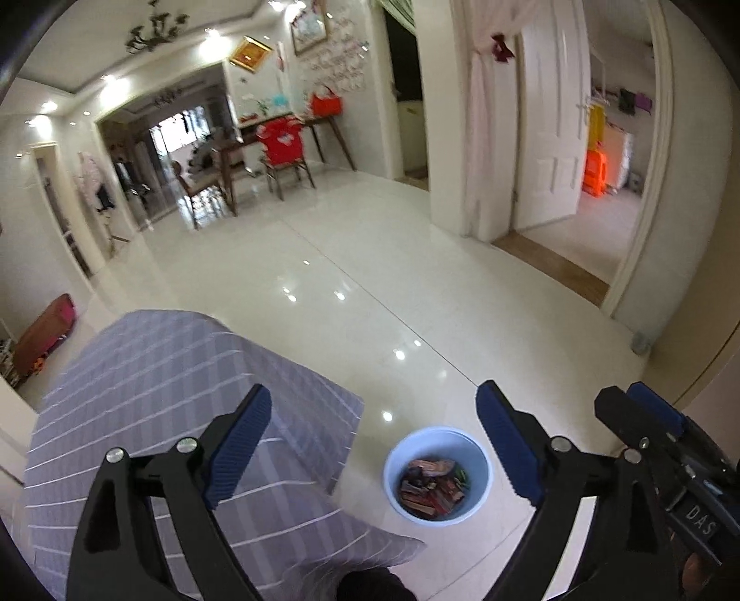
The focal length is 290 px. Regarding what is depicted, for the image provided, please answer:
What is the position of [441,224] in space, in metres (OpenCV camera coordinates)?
(0.439, -0.528, 1.704)

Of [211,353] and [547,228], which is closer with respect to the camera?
[211,353]

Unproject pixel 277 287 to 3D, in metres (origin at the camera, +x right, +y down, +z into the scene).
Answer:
(-0.512, -0.111, 1.483)

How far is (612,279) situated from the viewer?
3.951ft

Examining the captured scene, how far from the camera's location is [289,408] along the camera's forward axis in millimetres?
284

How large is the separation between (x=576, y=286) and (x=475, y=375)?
81.4 centimetres

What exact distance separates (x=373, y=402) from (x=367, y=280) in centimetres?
66.8

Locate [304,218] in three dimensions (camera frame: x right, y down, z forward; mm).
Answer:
(-526, -698, 2095)

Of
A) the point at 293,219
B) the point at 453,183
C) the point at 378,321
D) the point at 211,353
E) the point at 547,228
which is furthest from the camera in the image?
the point at 293,219

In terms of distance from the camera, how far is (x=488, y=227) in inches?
58.89

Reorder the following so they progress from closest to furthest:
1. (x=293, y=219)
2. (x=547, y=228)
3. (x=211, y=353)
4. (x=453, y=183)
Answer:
(x=211, y=353), (x=453, y=183), (x=547, y=228), (x=293, y=219)

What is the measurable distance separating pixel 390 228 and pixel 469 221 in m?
0.51

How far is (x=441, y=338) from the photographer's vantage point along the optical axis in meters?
1.10

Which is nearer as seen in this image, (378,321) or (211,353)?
(211,353)

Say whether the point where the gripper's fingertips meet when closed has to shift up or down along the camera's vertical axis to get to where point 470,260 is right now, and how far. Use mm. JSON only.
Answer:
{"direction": "up", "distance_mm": 293}

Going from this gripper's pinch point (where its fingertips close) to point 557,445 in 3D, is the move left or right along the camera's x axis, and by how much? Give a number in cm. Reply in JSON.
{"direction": "right", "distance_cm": 5.6}

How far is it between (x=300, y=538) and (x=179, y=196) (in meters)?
4.97

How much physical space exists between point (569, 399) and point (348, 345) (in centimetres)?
89.1

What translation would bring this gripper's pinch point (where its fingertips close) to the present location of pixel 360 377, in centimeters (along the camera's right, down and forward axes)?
(-4.1, 22.1, 89.1)

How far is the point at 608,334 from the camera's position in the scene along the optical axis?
0.96 meters

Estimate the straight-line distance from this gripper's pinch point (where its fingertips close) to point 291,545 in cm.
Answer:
13.2

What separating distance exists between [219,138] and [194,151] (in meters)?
0.60

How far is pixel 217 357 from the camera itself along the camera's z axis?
25.2 centimetres

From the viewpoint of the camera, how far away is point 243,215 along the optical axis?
2.38m

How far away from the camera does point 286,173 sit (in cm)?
307.1

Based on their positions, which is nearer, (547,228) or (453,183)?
(453,183)

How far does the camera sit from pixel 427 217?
6.070ft
